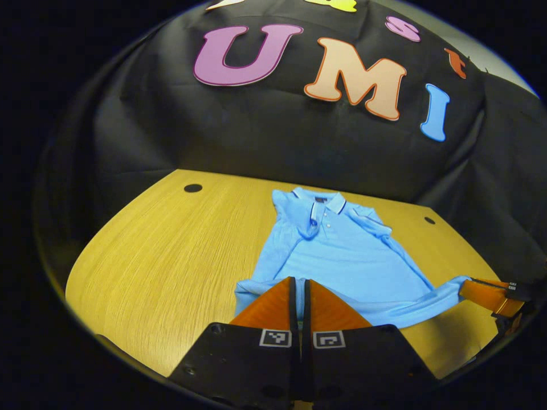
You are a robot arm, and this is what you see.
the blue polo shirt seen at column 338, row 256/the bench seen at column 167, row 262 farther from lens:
The blue polo shirt
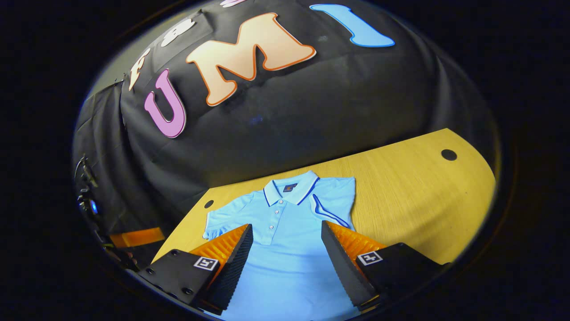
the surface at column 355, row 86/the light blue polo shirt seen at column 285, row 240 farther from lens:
The surface at column 355, row 86
